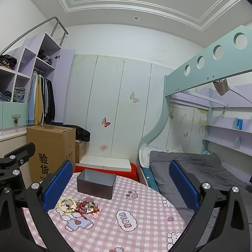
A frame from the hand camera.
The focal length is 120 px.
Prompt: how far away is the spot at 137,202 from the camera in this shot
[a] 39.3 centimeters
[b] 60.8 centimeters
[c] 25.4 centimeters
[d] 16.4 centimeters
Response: a

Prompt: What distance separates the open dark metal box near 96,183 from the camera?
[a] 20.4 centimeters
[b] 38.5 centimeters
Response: b

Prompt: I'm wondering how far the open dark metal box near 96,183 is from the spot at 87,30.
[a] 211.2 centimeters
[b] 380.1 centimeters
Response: a

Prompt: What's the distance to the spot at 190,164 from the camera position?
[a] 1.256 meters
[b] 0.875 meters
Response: a

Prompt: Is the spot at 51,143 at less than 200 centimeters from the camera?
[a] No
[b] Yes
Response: b

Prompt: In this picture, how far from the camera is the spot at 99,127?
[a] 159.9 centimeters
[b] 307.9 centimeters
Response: a

